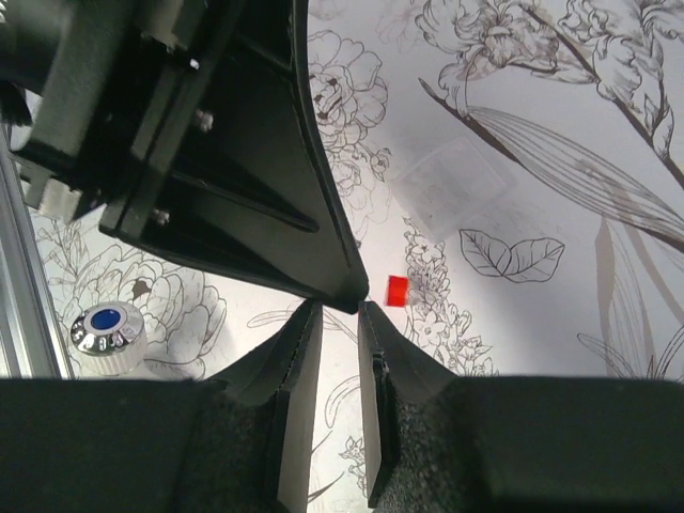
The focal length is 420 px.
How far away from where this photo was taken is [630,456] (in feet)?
0.102

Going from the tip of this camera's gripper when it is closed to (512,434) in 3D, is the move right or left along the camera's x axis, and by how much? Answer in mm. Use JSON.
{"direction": "right", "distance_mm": 18}

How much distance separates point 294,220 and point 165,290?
0.220 metres

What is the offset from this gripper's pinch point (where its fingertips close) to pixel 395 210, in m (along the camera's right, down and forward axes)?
(0.041, -0.052, 0.143)

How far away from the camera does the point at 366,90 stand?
1.035ft

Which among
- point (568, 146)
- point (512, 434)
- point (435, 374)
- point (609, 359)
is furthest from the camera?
point (568, 146)

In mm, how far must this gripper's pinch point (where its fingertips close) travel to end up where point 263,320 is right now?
154

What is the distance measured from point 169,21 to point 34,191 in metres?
0.047

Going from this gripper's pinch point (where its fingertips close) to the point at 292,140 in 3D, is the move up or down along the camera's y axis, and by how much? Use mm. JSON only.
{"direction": "up", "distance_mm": 52}

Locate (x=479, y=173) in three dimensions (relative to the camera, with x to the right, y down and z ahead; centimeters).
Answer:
(9.1, -5.8, 28.6)

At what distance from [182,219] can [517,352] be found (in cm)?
21.7

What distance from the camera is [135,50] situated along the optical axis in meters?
0.096

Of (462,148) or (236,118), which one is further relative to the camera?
(462,148)

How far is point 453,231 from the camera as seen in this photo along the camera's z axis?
0.921ft

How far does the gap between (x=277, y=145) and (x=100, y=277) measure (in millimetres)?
271

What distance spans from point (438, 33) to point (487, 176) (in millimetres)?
121

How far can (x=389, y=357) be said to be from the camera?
91 millimetres

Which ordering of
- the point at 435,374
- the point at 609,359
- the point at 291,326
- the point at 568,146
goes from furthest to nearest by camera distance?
1. the point at 568,146
2. the point at 609,359
3. the point at 291,326
4. the point at 435,374

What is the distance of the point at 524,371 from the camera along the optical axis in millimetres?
255

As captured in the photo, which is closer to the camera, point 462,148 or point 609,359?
point 609,359

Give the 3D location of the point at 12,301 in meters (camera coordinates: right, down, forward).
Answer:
(-0.267, 0.034, 0.332)

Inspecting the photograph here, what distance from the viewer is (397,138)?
0.993ft

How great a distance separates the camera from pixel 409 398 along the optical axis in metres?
0.064

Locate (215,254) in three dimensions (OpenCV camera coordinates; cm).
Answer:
(-3.8, -0.1, 12.4)

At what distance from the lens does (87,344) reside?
0.760 ft

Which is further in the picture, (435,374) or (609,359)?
(609,359)

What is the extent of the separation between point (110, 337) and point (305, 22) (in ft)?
0.672
